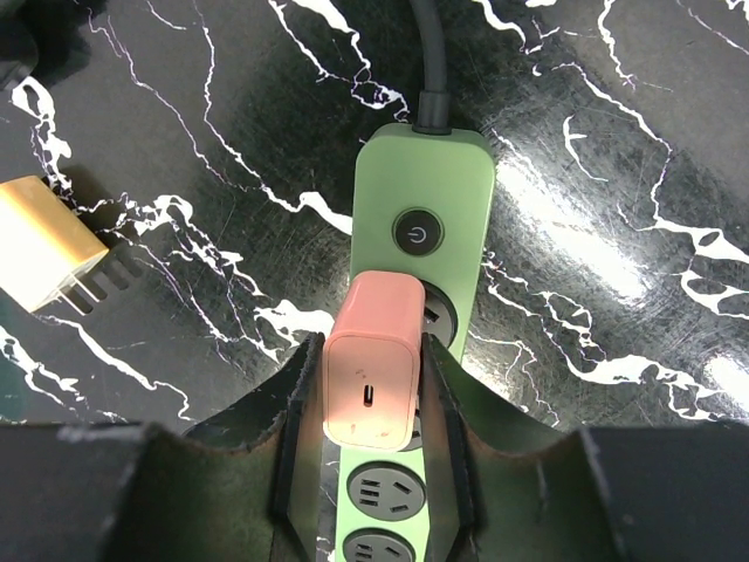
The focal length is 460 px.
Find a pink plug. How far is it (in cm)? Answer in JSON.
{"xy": [372, 345], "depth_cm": 12.8}
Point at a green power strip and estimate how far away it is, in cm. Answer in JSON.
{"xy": [425, 187], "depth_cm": 14.8}
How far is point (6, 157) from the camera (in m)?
0.198
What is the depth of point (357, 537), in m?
0.223
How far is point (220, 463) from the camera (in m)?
0.049
